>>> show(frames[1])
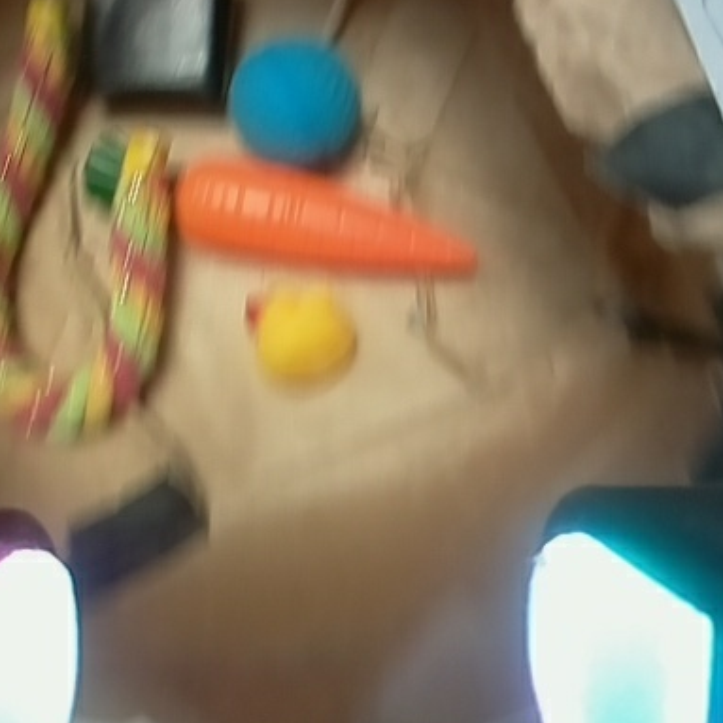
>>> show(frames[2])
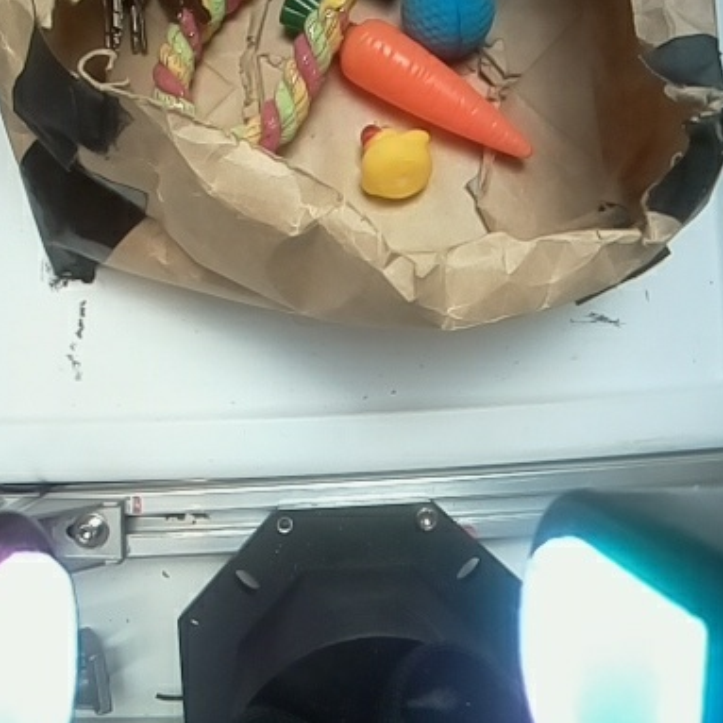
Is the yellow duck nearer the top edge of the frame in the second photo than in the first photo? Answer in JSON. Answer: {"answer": "yes"}
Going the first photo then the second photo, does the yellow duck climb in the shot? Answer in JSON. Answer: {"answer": "yes"}
